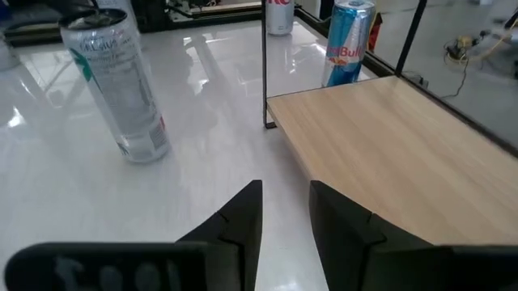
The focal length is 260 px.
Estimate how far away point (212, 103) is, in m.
0.41
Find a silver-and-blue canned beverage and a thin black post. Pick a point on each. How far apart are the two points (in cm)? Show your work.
Silver-and-blue canned beverage: at (351, 37), depth ≈ 34.2 cm
Thin black post: at (405, 49), depth ≈ 35.6 cm
Difference in the image plane ≈ 8.1 cm
Depth difference = 35.6 - 34.2 = 1.4 cm
Total distance = sqrt(difference in the image plane^2 + depth difference^2) = sqrt(8.1^2 + 1.4^2) = 8.2 cm
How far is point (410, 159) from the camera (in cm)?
25.3
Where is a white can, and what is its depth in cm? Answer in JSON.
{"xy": [10, 61], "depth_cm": 50.7}
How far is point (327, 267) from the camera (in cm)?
8.3
